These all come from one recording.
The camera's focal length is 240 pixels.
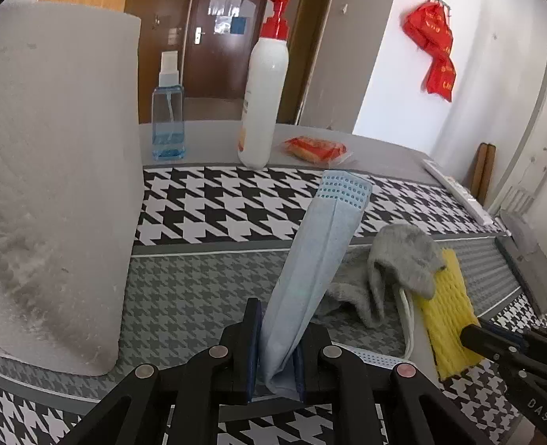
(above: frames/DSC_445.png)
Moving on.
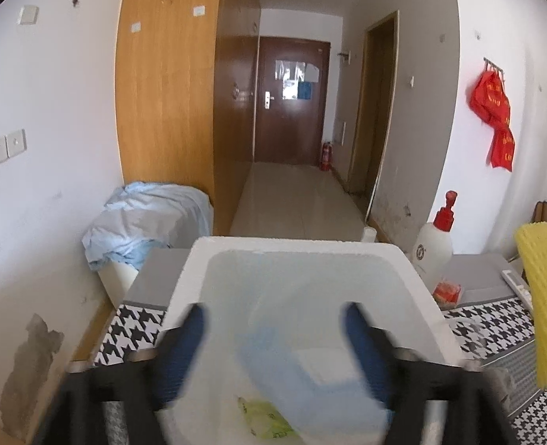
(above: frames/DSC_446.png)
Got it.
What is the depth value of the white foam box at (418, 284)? 0.156 m.
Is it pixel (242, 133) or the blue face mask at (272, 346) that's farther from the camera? Pixel (242, 133).
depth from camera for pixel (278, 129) 3.517 m.
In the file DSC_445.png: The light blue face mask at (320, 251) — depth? 0.084 m.
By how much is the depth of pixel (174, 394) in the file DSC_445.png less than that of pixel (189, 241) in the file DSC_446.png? 1.043 m.
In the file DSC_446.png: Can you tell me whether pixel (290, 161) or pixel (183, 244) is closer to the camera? Pixel (183, 244).
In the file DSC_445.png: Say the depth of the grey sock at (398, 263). 0.139 m.
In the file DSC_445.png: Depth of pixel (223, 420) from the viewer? 0.090 m.
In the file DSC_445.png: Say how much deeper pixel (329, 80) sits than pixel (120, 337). 1.359 m.
